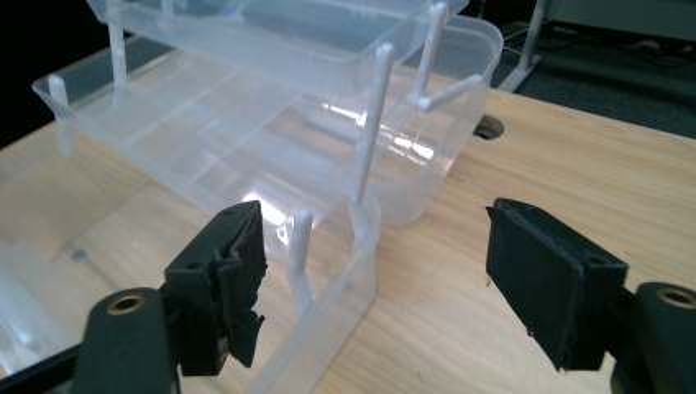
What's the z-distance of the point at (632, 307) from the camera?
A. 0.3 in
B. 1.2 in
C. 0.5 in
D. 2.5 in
D
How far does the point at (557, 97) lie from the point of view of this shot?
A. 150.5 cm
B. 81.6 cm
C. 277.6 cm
A
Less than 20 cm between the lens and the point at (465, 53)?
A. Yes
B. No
B
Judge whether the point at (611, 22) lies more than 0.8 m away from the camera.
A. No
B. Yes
B
